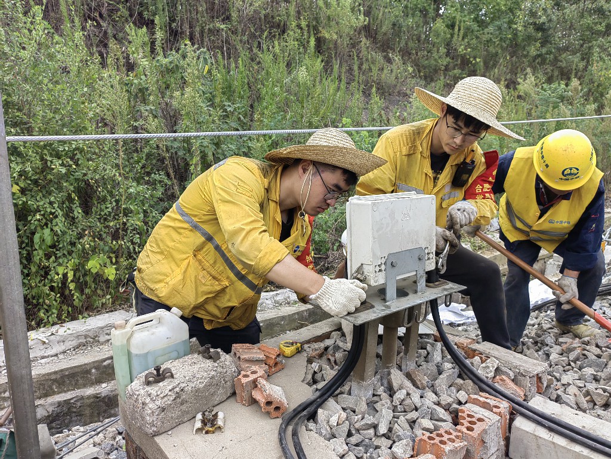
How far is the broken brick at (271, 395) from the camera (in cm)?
203.9
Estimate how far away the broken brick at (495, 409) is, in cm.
210.4
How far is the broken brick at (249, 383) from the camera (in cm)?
210.9
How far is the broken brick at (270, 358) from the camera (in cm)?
244.1
